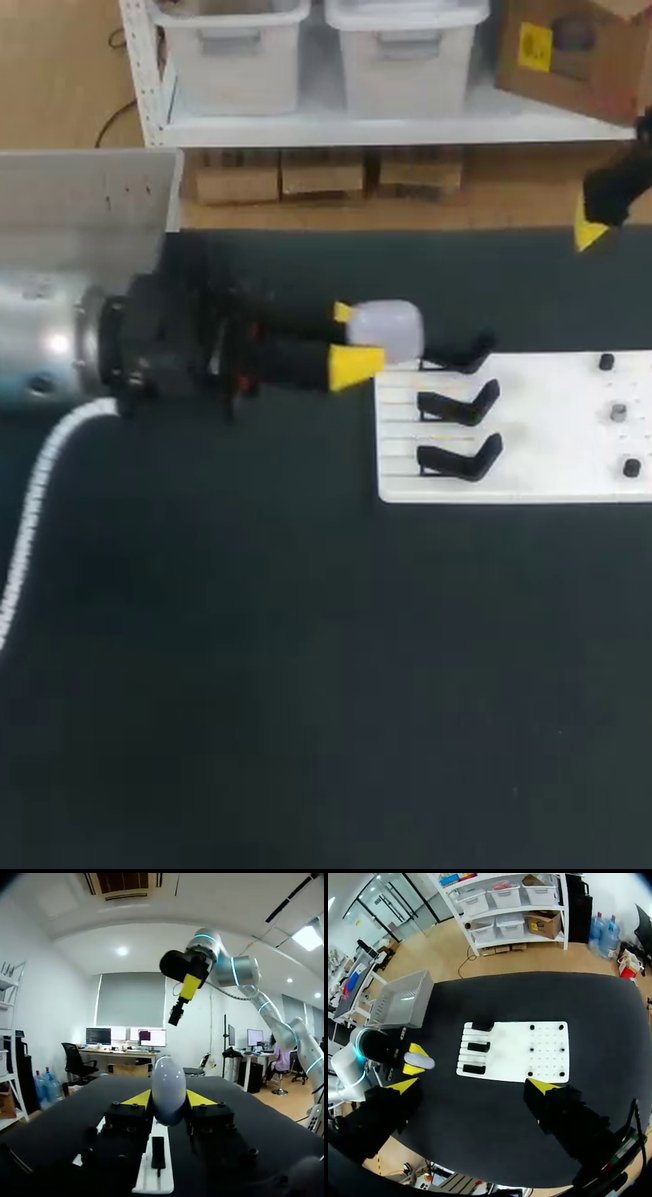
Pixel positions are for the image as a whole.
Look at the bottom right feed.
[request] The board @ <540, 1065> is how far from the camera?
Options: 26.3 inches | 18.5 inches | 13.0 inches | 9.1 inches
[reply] 13.0 inches
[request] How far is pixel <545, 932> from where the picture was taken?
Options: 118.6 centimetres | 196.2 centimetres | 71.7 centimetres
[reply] 118.6 centimetres
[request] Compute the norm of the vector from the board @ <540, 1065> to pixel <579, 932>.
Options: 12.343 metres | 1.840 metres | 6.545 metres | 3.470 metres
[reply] 1.840 metres
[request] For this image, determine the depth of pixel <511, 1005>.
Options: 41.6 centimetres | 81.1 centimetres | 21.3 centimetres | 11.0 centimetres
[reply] 41.6 centimetres
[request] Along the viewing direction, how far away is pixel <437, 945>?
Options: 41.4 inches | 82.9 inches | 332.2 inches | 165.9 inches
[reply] 82.9 inches
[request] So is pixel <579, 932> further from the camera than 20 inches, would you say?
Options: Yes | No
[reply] Yes
